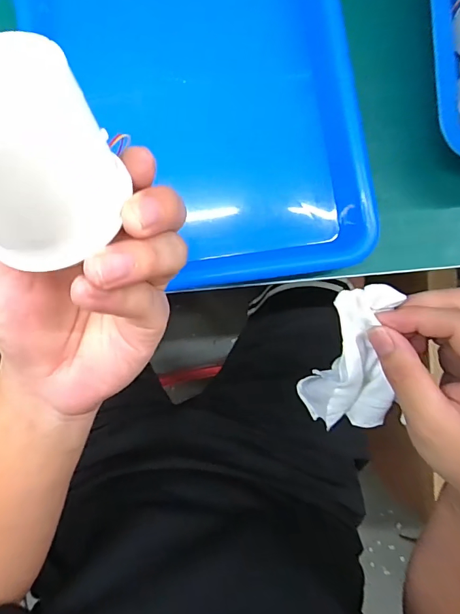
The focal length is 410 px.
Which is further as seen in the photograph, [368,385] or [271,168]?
[271,168]

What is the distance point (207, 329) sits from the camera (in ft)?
3.453

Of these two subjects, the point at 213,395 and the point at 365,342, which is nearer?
the point at 365,342

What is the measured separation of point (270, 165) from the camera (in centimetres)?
36.7

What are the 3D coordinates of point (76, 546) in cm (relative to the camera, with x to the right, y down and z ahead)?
(-14.8, 22.5, 41.2)

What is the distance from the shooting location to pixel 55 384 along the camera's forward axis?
201 mm

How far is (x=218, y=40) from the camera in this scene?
1.131 feet

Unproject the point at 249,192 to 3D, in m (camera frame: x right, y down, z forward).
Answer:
(0.019, -0.111, 0.388)

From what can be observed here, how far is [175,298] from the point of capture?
1065 millimetres

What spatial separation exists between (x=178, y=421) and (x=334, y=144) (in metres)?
0.369

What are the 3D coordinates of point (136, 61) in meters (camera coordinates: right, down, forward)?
(-0.090, -0.235, 0.361)

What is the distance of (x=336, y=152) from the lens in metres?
0.317

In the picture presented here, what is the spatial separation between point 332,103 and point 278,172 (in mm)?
75

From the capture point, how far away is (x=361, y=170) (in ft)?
0.994

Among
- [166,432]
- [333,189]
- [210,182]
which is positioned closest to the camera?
[333,189]

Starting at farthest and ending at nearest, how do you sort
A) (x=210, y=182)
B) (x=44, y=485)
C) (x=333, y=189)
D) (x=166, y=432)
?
1. (x=166, y=432)
2. (x=210, y=182)
3. (x=333, y=189)
4. (x=44, y=485)

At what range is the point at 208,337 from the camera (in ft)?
3.449

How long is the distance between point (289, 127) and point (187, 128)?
0.106 m

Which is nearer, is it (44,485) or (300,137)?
(44,485)

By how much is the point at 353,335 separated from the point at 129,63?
31.7 cm

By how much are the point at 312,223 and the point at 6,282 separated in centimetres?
25.1

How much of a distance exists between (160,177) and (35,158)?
12.71 inches

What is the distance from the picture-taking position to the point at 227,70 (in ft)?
1.162
